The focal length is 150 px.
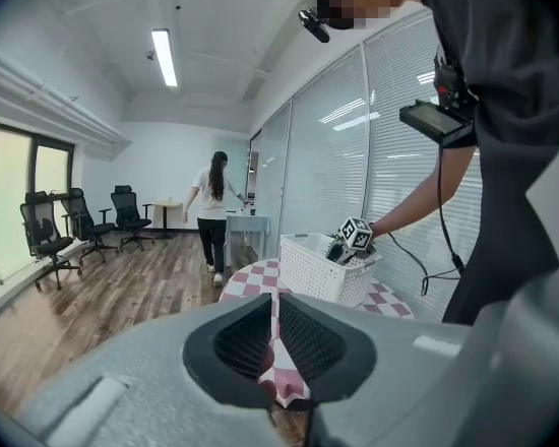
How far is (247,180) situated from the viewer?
3.62 metres

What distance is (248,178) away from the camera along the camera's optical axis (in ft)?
11.79

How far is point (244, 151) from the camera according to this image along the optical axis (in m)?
3.48

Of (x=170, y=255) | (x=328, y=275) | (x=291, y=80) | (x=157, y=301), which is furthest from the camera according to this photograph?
(x=170, y=255)

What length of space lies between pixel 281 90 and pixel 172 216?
10.862 feet

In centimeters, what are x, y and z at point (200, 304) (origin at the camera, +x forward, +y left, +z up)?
(132.0, 77.1, -80.0)

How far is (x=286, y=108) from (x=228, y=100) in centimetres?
228.9

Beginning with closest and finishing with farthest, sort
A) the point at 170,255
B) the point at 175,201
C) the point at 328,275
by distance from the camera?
the point at 328,275
the point at 170,255
the point at 175,201

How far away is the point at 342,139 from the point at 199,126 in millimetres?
3379

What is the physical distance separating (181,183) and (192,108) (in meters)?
1.80

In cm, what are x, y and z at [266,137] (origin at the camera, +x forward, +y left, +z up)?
(244.3, 22.0, 149.2)

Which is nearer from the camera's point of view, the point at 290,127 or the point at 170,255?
the point at 290,127

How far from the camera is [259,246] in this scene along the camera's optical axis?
2441mm

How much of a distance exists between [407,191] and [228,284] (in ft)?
3.15

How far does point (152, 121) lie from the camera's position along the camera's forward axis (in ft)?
7.99

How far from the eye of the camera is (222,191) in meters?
1.68

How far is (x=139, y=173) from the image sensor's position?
2.56 meters

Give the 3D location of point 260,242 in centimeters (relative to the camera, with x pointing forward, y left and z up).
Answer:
(236.6, 29.2, -29.4)

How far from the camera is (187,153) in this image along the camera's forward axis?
9.651ft

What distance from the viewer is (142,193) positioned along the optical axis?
8.779 ft

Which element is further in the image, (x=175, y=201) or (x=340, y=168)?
(x=175, y=201)

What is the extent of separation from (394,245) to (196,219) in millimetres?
3641

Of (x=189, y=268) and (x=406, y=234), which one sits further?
(x=189, y=268)
